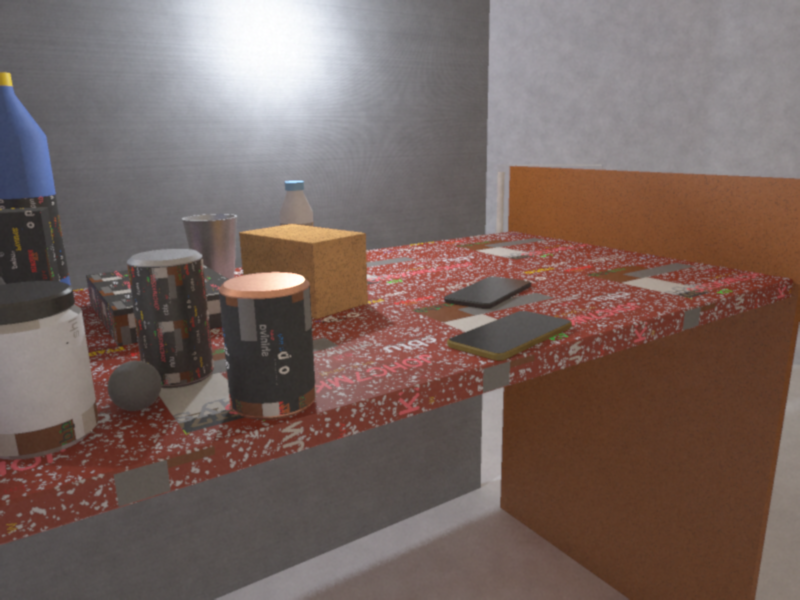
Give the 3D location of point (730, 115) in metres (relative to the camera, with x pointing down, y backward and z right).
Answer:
(-0.750, -2.483, 1.344)

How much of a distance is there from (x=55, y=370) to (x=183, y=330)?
5.08 inches

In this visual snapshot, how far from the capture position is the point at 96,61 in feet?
3.301

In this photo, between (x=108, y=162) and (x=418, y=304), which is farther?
(x=108, y=162)

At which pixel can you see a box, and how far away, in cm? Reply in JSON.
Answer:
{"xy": [313, 260], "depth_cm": 76.0}

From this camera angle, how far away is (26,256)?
623 millimetres

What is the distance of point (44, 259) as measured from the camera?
630mm

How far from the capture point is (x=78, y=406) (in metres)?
0.465

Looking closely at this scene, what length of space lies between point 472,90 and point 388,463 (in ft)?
3.052

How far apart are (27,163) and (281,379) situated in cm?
54.0

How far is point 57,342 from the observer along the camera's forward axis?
1.455ft

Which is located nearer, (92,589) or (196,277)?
(196,277)

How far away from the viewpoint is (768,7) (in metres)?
2.345

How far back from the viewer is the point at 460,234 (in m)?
1.508

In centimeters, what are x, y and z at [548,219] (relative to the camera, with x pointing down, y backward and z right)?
(-17.7, -134.0, 32.6)

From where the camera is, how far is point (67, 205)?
40.42 inches

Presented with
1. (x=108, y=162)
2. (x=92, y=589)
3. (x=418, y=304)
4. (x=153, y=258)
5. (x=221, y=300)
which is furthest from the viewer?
(x=92, y=589)

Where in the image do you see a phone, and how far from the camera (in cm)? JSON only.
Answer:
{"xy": [487, 292], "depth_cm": 86.2}

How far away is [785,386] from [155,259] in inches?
37.82
